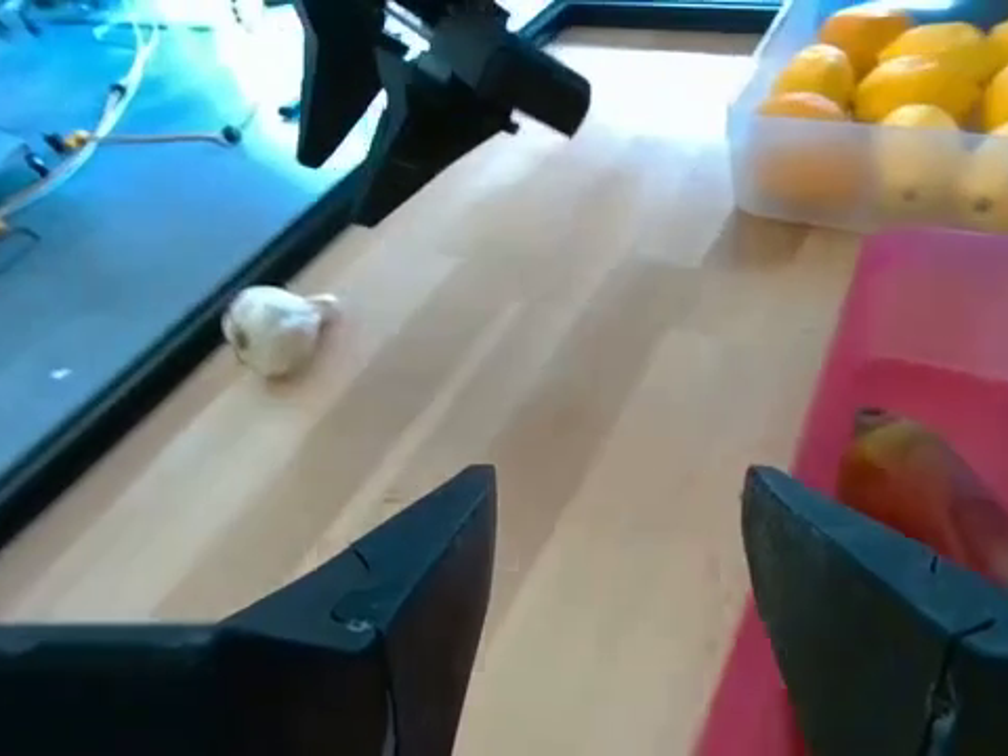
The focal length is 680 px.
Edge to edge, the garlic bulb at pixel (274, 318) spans 4.8 cm.
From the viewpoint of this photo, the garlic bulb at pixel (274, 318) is 35.3 cm away.
